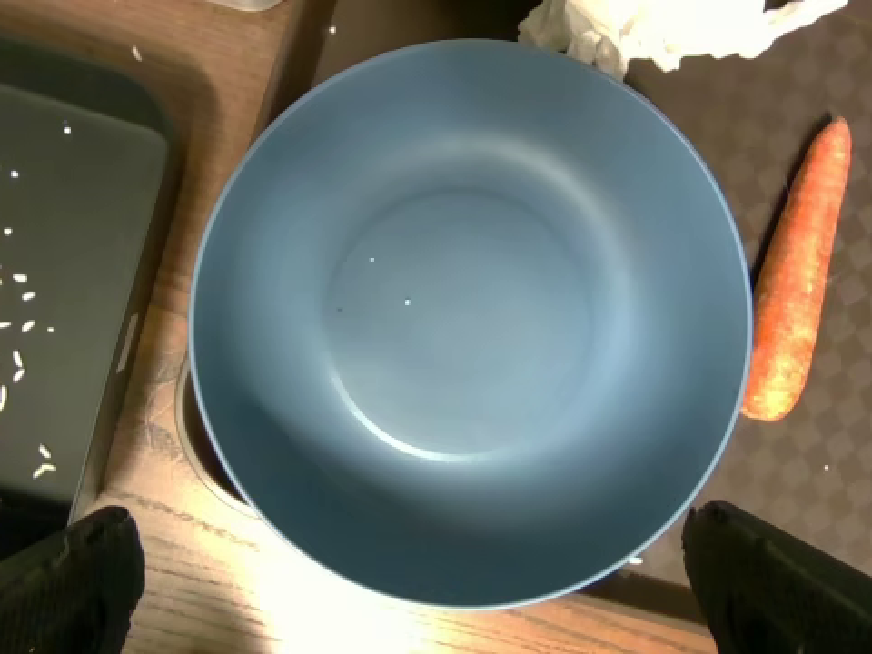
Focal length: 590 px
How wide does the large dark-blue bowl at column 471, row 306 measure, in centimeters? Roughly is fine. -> 20
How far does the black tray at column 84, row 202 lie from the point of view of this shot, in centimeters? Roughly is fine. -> 24
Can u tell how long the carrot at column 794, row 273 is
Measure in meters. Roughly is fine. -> 0.13
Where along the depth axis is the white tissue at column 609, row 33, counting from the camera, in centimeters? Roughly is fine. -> 23
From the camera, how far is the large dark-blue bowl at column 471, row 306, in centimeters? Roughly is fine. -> 25
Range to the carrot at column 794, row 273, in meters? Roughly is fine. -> 0.24
